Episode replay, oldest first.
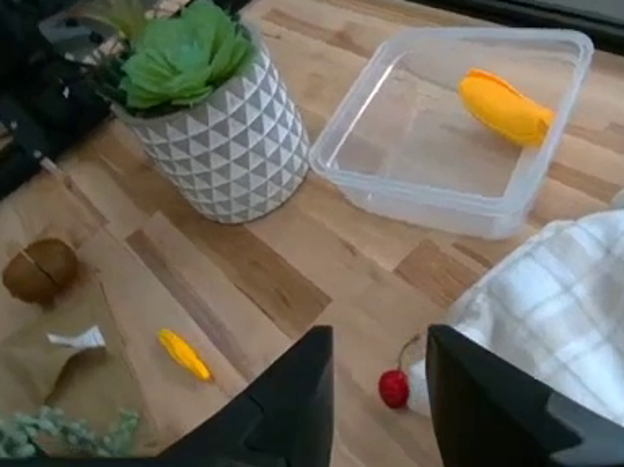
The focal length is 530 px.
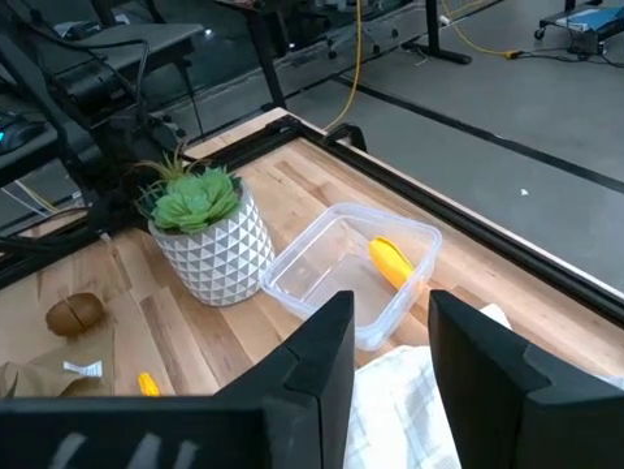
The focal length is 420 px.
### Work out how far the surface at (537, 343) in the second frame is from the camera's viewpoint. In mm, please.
415

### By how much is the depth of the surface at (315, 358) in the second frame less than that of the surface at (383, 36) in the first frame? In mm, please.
508

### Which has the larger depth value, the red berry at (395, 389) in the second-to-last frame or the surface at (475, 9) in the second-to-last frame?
surface at (475, 9) in the second-to-last frame

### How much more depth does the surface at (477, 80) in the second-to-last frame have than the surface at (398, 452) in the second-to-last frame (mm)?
107

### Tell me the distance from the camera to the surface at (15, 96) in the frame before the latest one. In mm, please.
654

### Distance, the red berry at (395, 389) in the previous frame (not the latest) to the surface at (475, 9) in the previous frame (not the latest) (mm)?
407

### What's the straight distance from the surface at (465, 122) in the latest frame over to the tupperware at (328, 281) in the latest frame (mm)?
2242

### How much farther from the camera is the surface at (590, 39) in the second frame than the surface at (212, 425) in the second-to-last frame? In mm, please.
2611

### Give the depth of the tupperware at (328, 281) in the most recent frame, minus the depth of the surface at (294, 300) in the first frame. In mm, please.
148

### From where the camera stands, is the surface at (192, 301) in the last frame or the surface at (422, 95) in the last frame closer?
surface at (192, 301) in the last frame

